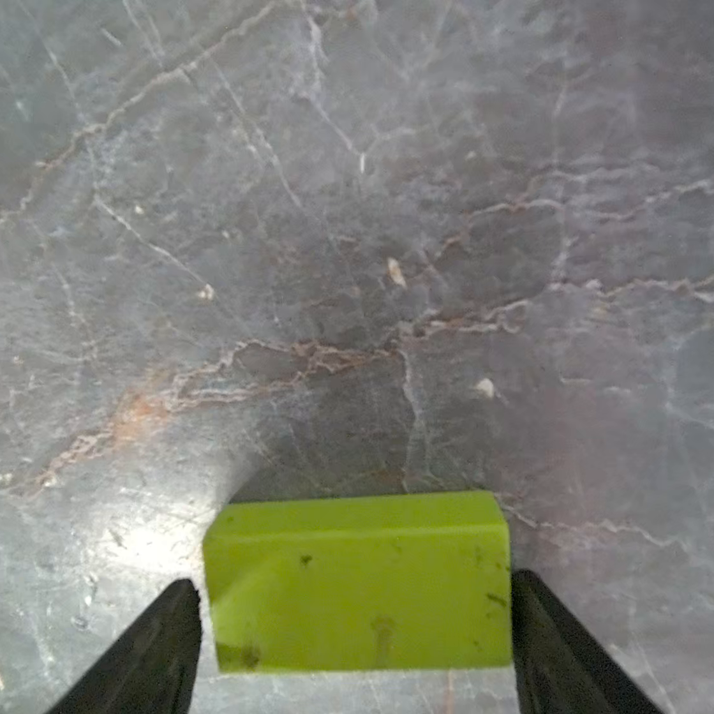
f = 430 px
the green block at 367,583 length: 6.0 cm
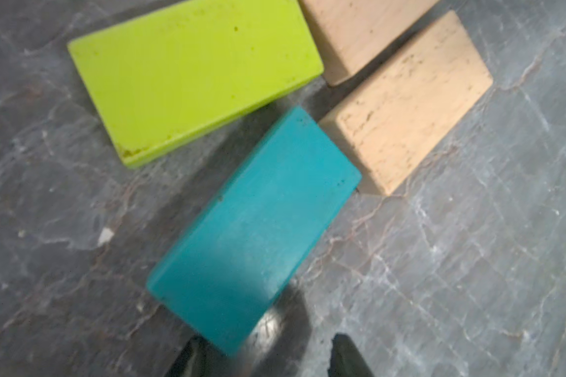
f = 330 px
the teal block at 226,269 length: 6.0 cm
